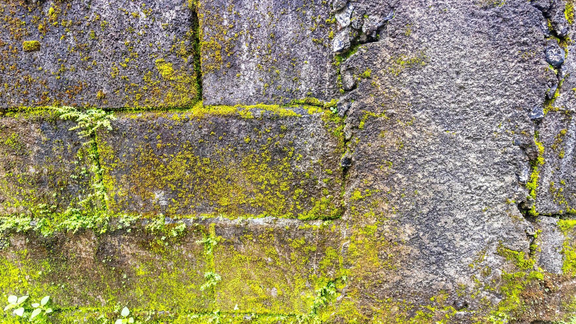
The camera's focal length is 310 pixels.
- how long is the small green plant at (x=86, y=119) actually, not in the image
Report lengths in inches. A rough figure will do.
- 4in
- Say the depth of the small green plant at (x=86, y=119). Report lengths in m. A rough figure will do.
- 0.49m
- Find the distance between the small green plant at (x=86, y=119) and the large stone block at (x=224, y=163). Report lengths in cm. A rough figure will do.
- 23cm
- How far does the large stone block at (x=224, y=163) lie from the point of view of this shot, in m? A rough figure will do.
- 0.49m
